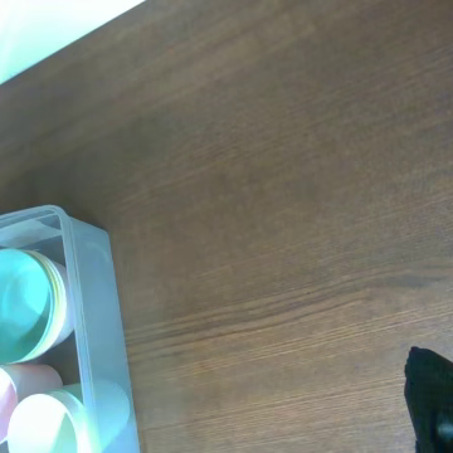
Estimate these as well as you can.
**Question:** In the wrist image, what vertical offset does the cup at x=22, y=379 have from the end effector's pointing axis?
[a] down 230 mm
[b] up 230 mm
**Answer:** a

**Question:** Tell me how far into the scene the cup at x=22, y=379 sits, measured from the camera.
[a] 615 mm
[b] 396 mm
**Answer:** b

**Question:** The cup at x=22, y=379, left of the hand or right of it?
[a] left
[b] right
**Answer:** a

